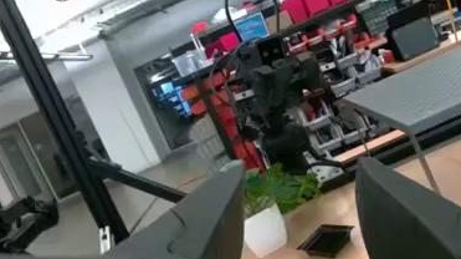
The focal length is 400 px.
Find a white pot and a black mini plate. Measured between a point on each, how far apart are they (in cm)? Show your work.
White pot: at (265, 228), depth ≈ 60.0 cm
Black mini plate: at (328, 239), depth ≈ 56.0 cm
Gap in the image plane ≈ 8.8 cm
Depth gap = 60.0 - 56.0 = 4.0 cm
Distance = √(gap in the image plane² + depth gap²) = √(8.8² + 4.0²) = 9.7 cm
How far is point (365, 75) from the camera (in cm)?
227.0
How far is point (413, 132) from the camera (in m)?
0.41
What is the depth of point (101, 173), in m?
0.74
